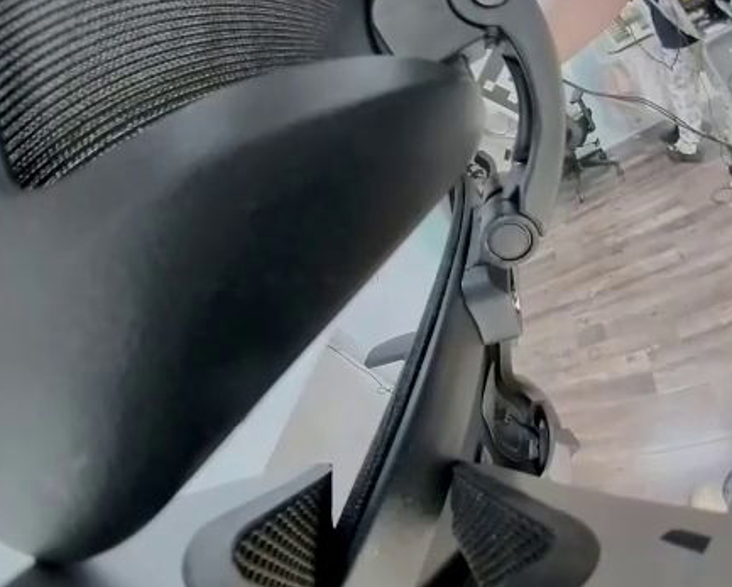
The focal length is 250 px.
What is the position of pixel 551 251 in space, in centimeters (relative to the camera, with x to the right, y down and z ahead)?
(122.9, -32.8, 148.3)

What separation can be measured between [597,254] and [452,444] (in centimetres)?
168.7

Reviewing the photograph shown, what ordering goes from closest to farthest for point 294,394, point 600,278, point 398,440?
point 398,440
point 294,394
point 600,278

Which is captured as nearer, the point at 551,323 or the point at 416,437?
the point at 416,437

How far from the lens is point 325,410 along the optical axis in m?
0.871

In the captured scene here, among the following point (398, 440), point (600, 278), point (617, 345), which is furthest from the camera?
point (600, 278)

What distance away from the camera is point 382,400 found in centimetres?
101.1

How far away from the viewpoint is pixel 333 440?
82.9cm

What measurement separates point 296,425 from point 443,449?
2.798 feet

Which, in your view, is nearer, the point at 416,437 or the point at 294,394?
the point at 416,437

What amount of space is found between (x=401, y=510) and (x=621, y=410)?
108.6 cm

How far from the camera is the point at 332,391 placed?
3.020ft

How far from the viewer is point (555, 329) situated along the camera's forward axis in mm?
1080

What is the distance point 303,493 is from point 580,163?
8.695 ft

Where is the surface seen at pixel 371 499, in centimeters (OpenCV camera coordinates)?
(0.1, 6.3, 6.2)

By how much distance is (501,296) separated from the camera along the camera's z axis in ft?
0.344

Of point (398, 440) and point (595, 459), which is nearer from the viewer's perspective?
point (398, 440)

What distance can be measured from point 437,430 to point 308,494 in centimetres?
5.0

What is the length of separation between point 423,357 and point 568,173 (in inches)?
101.51

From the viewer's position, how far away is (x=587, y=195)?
4.979 feet

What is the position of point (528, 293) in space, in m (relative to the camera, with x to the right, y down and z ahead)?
(0.995, -0.029, 1.409)

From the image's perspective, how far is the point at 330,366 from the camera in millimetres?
963

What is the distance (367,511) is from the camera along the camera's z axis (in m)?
0.060
